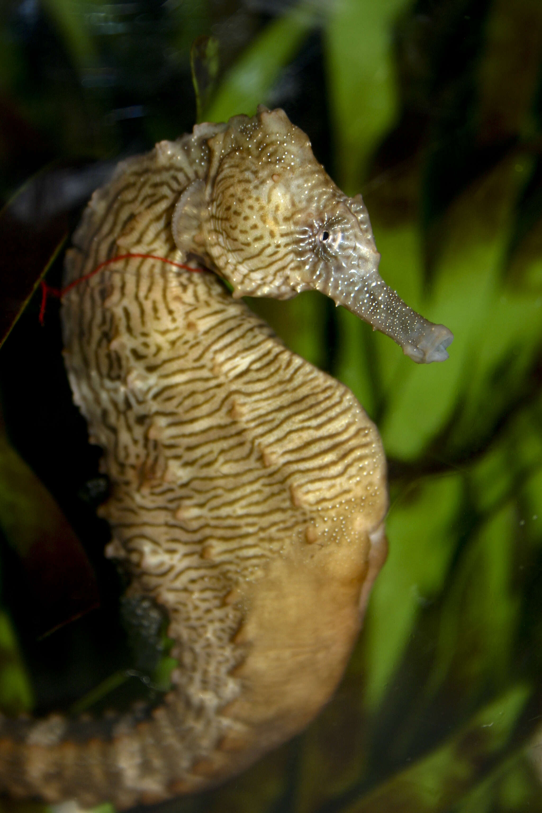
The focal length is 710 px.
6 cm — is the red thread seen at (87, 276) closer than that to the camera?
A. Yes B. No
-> B
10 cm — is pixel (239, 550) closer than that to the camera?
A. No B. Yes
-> B
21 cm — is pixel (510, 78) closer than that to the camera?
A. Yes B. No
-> A
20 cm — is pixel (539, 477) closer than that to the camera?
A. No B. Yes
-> B
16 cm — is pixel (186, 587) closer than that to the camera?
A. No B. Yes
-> B
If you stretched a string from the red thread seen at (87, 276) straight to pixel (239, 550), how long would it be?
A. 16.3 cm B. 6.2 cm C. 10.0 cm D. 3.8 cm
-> D
